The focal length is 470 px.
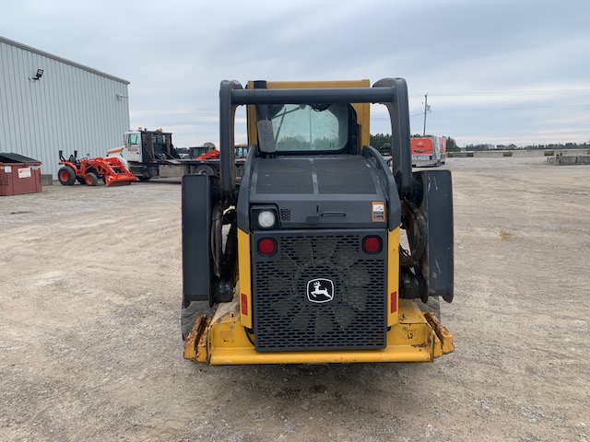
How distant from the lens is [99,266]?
7.17m

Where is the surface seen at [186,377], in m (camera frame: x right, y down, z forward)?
(-0.86, 1.24, 3.74)

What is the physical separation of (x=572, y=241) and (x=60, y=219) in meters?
11.4

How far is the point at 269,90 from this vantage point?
3297mm

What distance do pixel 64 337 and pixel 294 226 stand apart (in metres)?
2.87

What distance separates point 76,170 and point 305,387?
21.8 m

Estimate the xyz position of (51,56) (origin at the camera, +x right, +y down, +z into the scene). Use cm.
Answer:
(-1276, -861, 2462)

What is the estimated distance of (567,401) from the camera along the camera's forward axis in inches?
129

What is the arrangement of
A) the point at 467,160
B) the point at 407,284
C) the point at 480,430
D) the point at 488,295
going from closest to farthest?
1. the point at 480,430
2. the point at 407,284
3. the point at 488,295
4. the point at 467,160

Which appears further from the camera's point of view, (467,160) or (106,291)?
(467,160)

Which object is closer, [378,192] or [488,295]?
[378,192]

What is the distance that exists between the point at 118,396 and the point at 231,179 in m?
1.81

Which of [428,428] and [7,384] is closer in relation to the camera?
[428,428]

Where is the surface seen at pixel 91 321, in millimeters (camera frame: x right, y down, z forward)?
(-2124, 1055, 4914)

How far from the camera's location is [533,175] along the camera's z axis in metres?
25.6

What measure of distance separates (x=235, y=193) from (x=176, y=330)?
1880mm

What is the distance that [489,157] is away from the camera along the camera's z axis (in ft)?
202

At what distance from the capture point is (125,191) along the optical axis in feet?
63.3

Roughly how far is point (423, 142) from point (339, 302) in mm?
35804

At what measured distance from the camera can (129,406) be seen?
3332 millimetres

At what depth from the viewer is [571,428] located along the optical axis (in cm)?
297

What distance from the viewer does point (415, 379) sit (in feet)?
11.9

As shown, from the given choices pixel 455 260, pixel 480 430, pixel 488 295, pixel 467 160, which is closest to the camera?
pixel 480 430
